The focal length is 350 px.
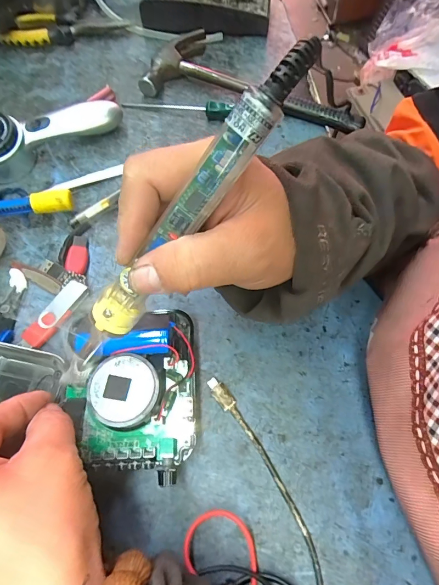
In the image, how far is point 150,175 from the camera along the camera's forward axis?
0.552ft

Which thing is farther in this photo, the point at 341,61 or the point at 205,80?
the point at 341,61

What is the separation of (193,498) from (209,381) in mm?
81

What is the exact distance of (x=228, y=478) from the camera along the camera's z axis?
254mm

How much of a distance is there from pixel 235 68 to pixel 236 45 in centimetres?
4.5

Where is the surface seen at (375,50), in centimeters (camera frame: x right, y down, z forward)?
(58.5, -91.1, 133.0)

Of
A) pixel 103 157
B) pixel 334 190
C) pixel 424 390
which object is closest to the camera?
pixel 424 390

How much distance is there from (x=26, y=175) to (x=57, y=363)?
0.209m

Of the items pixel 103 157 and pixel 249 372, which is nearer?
pixel 249 372

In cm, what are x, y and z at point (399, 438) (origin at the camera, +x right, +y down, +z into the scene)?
(9.6, 7.8, 18.9)

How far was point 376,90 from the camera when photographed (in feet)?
4.077

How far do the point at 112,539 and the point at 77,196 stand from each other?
11.47 inches

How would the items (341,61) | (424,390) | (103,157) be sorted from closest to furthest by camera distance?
1. (424,390)
2. (103,157)
3. (341,61)

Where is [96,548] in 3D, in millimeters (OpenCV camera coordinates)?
(-57, 119, 164)

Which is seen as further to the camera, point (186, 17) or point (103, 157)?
point (186, 17)

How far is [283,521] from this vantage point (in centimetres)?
24.3

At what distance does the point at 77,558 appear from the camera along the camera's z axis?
0.150 metres

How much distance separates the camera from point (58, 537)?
153mm

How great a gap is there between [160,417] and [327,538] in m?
0.139

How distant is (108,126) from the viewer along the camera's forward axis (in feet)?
1.233

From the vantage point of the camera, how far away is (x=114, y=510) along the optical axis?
0.248m

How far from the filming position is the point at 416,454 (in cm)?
18.0

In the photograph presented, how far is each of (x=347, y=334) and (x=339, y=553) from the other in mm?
153
